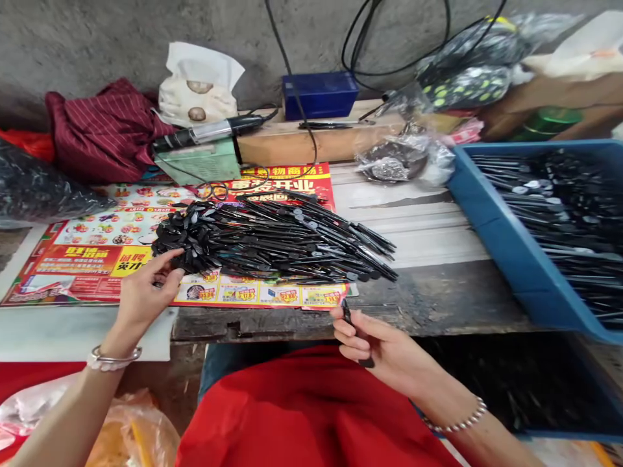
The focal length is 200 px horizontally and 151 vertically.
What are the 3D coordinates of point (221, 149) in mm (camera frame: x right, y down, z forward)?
(-175, -219, 366)

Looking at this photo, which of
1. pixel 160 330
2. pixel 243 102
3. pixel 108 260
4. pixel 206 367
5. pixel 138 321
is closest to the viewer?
pixel 138 321

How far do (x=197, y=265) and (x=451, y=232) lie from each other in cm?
47.7

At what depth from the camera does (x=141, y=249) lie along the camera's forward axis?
0.33 m

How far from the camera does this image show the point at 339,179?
48.5cm

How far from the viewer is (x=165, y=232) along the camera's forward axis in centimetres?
34.4

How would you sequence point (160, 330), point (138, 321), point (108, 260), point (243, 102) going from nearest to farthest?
point (138, 321) → point (160, 330) → point (108, 260) → point (243, 102)

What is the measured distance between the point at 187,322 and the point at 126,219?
0.31 meters

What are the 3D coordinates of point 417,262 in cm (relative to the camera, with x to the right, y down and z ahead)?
(17.5, 6.6, 40.6)

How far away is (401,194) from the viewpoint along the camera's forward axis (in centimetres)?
49.1

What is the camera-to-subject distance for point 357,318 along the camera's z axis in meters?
0.27

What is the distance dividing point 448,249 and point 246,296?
37.3 cm

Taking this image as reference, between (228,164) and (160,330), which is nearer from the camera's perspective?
(160,330)

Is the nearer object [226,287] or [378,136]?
[226,287]

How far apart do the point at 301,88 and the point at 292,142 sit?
0.393 ft

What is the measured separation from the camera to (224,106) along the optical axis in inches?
14.70

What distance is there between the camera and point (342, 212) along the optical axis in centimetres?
44.8

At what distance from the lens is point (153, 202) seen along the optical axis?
383 millimetres

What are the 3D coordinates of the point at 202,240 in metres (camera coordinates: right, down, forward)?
(-0.206, 0.017, 0.351)

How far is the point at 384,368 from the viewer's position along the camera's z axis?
264 millimetres

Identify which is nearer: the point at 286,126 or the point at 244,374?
the point at 244,374

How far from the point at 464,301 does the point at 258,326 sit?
1.062 feet

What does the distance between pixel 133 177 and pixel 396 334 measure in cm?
55.7
